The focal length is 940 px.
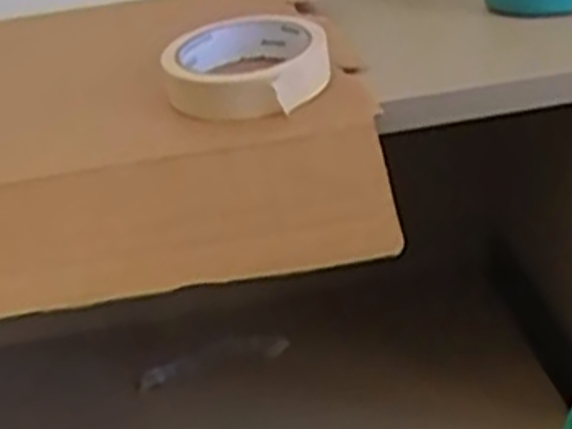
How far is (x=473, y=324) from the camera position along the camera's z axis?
0.864m

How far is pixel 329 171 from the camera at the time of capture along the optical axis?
0.502m

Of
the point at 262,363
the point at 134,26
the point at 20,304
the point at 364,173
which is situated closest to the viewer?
the point at 20,304

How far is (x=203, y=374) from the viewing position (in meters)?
0.794

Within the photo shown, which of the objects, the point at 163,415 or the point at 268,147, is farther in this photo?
the point at 163,415

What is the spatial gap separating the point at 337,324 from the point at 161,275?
0.402 m

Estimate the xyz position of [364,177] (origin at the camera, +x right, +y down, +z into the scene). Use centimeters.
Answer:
(4.2, -2.0, 50.0)

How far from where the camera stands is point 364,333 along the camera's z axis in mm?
847

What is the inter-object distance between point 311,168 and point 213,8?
0.869ft

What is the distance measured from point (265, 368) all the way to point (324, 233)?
0.359 metres

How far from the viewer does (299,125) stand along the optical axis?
0.520 m

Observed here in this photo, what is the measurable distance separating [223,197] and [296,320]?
36.4 centimetres

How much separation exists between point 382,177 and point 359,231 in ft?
0.120

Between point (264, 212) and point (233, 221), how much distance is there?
0.68 inches

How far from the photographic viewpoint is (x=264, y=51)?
60.0 cm

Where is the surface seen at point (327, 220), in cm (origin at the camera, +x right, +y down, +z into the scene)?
(2.1, 0.3, 48.5)

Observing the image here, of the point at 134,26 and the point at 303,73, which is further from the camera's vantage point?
the point at 134,26

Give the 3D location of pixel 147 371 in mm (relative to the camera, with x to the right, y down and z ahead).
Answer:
(-120, 135, 811)

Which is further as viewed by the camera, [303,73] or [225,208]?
[303,73]

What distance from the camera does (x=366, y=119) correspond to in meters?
0.523

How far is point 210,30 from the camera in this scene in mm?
584

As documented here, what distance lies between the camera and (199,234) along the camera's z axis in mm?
472

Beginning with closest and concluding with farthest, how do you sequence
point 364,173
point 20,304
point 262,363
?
point 20,304, point 364,173, point 262,363
